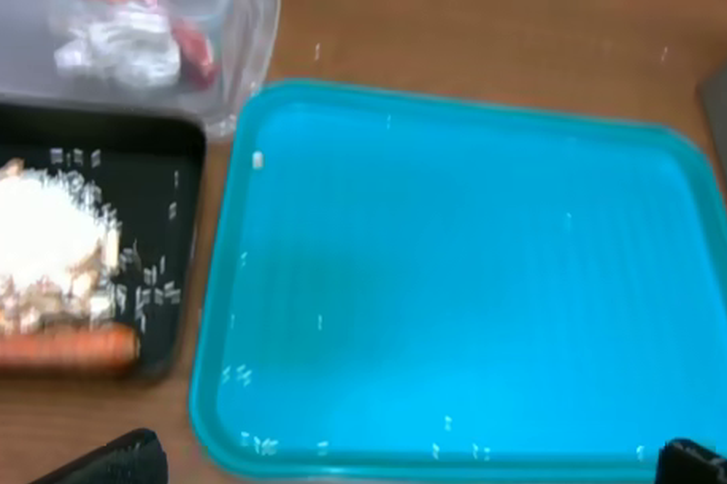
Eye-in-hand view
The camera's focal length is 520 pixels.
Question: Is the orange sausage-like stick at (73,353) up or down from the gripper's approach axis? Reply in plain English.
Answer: For pointing at the orange sausage-like stick at (73,353), the required vertical shift in the end effector's frame is down.

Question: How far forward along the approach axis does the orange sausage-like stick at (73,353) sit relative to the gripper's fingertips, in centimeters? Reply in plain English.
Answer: Only counting the approach direction, the orange sausage-like stick at (73,353) is forward of the fingertip plane by 16.6cm.

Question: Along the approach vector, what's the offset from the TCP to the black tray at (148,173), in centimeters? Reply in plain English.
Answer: Along where the gripper points, the separation between its tips and the black tray at (148,173) is 29.5cm.

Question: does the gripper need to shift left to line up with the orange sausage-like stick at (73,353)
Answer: yes

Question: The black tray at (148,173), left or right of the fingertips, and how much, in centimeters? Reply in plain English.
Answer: Lining my fingers up with the black tray at (148,173) takes a sideways move of 19.1cm left.

